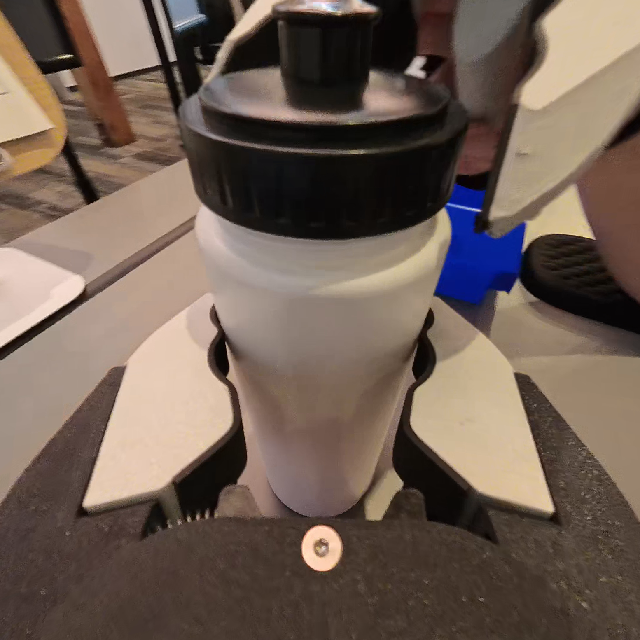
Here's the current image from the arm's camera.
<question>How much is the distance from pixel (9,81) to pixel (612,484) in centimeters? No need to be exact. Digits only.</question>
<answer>41</answer>
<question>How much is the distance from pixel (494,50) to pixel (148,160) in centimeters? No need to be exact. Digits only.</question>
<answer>289</answer>
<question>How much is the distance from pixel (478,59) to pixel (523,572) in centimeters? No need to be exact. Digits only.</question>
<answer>15</answer>
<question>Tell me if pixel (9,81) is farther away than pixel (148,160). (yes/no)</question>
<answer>no</answer>
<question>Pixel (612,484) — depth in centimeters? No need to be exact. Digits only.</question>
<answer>6</answer>
